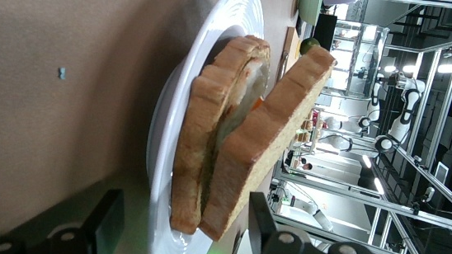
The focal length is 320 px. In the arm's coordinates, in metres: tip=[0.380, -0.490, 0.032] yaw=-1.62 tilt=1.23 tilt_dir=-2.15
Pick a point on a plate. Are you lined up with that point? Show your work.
Plate: pixel (176, 253)
Where the gripper would land if it went straight down: (166, 210)
Gap right in the image ≈ 0.006 m
Gap up in the image ≈ -0.052 m
Image right, in the arm's axes = (cos(yaw), sin(yaw)) = (cos(-1.62), sin(-1.62)) = (-0.049, -0.999)
Image up, in the arm's axes = (-sin(yaw), cos(yaw)) = (0.999, -0.049)
Move = gap right * image right + gap up * image up = 0.006 * (-0.049, -0.999) + (-0.052) * (0.999, -0.049) = (-0.052, -0.003) m
New position = tip + move = (0.380, -0.490) + (-0.052, -0.003) = (0.328, -0.493) m
Length of the move = sqrt((-0.052)^2 + (-0.003)^2) = 0.052 m
Lined up (within 0.02 m)? 0.052 >= 0.02, so no
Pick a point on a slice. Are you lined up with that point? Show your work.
Slice: pixel (250, 150)
Where the gripper would land if it went straight down: (166, 210)
Gap right in the image ≈ 0.028 m
Gap up in the image ≈ 0.029 m
Image right, in the arm's axes = (cos(yaw), sin(yaw)) = (cos(-1.62), sin(-1.62)) = (-0.049, -0.999)
Image up, in the arm's axes = (-sin(yaw), cos(yaw)) = (0.999, -0.049)
Move = gap right * image right + gap up * image up = 0.028 * (-0.049, -0.999) + 0.029 * (0.999, -0.049) = (0.028, -0.029) m
New position = tip + move = (0.380, -0.490) + (0.028, -0.029) = (0.408, -0.519) m
Length of the move = sqrt(0.028^2 + (-0.029)^2) = 0.040 m
Lined up (within 0.02 m)? 0.040 >= 0.02, so no
